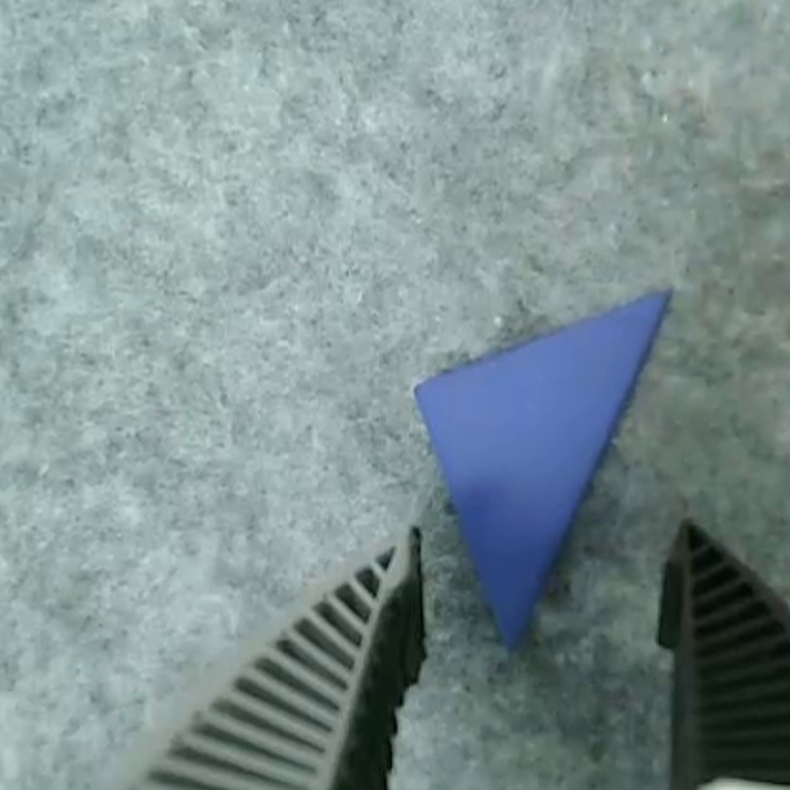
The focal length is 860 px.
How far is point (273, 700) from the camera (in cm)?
9.1
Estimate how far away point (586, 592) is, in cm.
13.2
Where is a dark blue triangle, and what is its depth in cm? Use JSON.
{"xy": [535, 444], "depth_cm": 12.6}
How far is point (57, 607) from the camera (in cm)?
13.3
